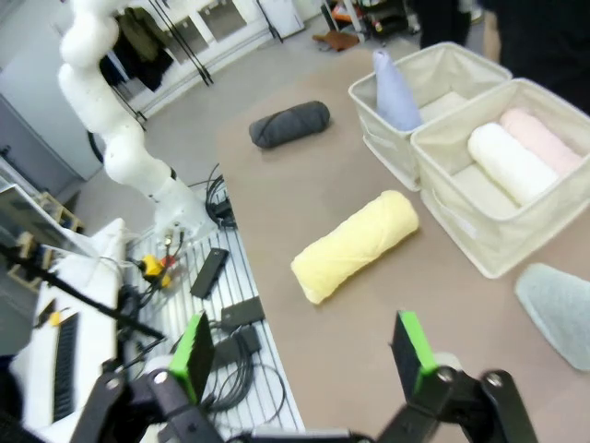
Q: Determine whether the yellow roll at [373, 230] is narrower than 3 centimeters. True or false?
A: False.
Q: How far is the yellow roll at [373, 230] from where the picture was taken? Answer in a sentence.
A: The depth is 51.5 centimeters.
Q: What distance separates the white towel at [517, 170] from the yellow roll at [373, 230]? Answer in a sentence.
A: That's roughly 25.7 centimeters.
